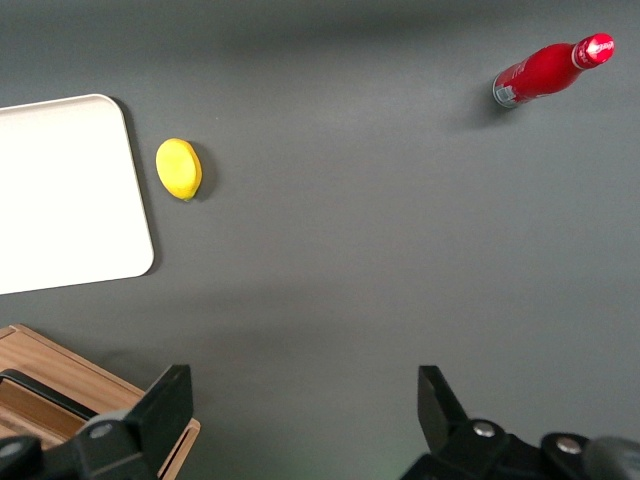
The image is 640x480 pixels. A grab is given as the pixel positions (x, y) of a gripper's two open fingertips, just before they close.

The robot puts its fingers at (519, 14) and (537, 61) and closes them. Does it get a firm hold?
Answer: No

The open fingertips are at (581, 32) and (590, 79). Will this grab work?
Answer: Yes

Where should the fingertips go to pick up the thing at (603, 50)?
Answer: [[564, 37], [579, 85]]

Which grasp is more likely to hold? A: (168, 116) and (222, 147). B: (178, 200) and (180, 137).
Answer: B

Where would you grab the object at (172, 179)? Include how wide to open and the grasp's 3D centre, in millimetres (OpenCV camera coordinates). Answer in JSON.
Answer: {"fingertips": [[158, 181], [211, 157]], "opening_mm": 86, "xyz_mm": [-203, -103, 558]}

